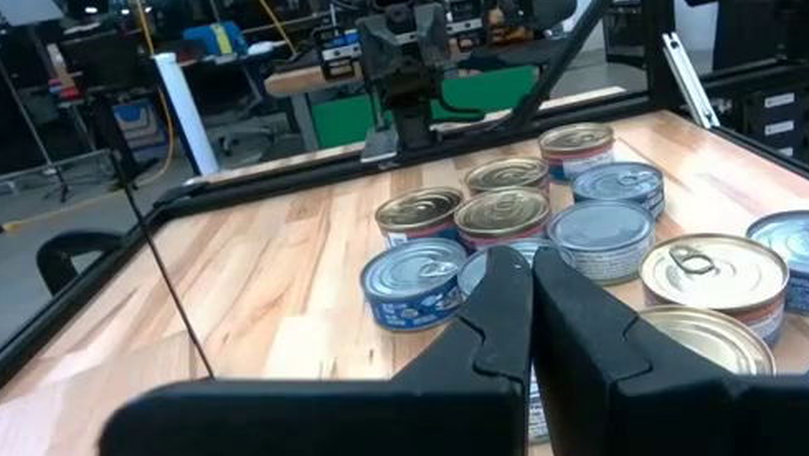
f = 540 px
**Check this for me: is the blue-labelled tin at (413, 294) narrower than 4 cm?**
No.

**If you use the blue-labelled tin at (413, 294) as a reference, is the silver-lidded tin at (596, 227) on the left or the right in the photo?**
right

